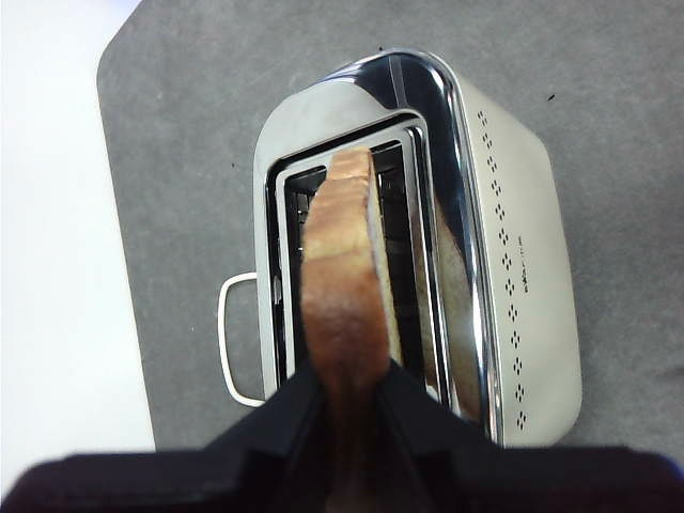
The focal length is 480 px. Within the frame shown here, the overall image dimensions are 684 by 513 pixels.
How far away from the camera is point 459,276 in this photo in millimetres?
230

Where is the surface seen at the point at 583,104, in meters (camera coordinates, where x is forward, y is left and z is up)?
(0.370, -0.176, 0.116)

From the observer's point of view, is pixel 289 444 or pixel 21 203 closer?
pixel 289 444

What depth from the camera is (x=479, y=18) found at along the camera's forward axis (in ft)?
1.392

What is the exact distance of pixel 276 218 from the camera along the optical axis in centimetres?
31.6

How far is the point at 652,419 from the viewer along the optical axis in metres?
0.332

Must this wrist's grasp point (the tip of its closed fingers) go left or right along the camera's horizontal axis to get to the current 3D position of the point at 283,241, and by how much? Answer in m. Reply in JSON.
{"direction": "left", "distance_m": 0.042}

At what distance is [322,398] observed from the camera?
103 mm

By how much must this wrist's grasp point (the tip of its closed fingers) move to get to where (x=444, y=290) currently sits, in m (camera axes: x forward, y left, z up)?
(0.100, -0.045, 0.011)

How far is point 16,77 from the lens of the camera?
740 mm

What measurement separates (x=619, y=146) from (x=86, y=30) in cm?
91.5

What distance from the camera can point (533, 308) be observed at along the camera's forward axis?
0.897ft

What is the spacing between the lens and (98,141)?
2.685 ft

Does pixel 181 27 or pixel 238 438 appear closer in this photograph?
pixel 238 438

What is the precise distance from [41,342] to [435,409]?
68.1 cm

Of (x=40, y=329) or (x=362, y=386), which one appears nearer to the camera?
(x=362, y=386)

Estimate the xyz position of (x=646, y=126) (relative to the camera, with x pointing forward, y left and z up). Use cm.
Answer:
(34.4, -20.9, 9.2)

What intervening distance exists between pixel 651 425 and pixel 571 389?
0.231ft

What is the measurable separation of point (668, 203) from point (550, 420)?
0.567ft

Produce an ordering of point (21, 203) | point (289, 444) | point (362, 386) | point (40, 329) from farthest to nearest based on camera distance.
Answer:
point (21, 203)
point (40, 329)
point (362, 386)
point (289, 444)

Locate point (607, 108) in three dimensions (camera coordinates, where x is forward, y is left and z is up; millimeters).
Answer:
(360, -190, 110)

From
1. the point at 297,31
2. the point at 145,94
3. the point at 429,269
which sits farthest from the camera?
the point at 145,94

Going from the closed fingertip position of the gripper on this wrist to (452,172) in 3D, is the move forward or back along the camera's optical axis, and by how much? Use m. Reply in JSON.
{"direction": "forward", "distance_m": 0.104}

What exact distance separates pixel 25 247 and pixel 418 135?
627 millimetres

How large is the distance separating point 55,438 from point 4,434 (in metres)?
0.057

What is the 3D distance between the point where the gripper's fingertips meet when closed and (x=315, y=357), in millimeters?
34

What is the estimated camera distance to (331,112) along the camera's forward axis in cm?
28.4
